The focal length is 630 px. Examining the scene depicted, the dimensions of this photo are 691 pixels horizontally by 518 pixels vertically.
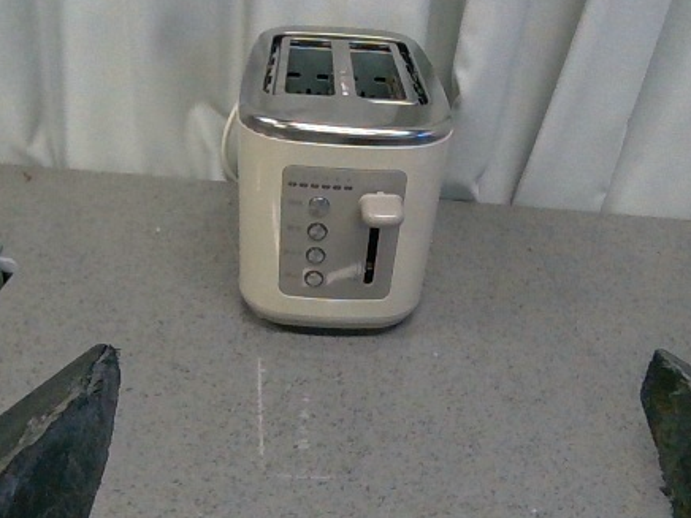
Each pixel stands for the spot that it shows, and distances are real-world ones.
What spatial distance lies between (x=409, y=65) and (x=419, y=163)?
150 millimetres

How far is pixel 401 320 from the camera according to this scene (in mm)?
540

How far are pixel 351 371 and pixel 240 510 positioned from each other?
5.62 inches

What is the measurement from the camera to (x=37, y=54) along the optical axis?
2.187ft

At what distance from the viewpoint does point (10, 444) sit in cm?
7.2

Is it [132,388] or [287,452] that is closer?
[287,452]

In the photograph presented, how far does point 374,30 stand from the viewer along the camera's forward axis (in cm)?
61.8

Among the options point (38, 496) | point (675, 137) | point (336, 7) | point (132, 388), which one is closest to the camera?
point (38, 496)

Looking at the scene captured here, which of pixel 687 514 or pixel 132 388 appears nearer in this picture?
pixel 687 514

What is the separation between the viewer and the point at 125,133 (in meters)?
0.707

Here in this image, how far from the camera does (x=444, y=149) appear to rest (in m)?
0.437

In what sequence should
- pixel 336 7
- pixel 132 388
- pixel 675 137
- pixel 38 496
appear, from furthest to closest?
1. pixel 675 137
2. pixel 336 7
3. pixel 132 388
4. pixel 38 496

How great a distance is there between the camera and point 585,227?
706 millimetres

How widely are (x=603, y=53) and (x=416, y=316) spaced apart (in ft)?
1.042

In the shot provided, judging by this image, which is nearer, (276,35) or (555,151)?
(276,35)

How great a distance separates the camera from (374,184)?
0.426 meters

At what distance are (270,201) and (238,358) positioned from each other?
5.08 inches

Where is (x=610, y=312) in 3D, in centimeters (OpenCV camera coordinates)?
(23.8, 4.8, 57.9)

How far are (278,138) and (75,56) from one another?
14.36 inches

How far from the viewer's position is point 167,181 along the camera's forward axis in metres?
0.721

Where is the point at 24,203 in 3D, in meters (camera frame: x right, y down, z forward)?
(-0.343, -0.059, 0.657)

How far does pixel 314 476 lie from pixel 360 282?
0.144 metres

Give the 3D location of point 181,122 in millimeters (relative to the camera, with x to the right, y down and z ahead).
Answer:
(-185, -153, 702)
